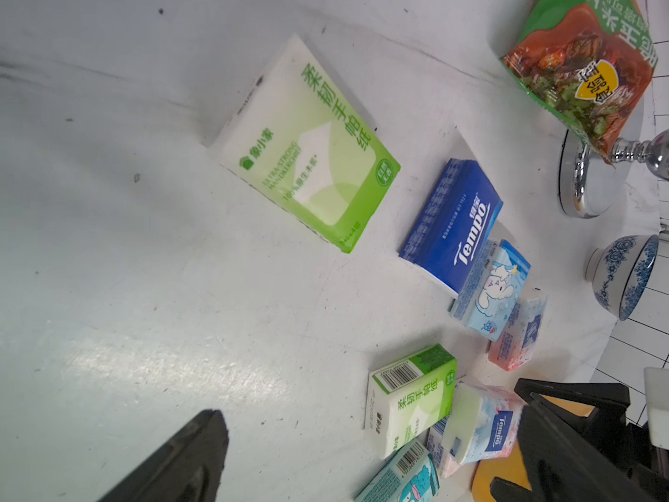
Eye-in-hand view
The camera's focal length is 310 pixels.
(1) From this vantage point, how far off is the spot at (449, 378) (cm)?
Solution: About 24.1 centimeters
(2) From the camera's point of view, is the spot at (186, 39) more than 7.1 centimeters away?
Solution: Yes
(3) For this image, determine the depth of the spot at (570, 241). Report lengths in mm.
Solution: About 365 millimeters
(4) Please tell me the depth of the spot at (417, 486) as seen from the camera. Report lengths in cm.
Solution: About 26.2 centimeters
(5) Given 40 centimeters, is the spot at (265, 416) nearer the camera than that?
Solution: Yes
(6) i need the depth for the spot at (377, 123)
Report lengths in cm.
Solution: About 17.4 centimeters
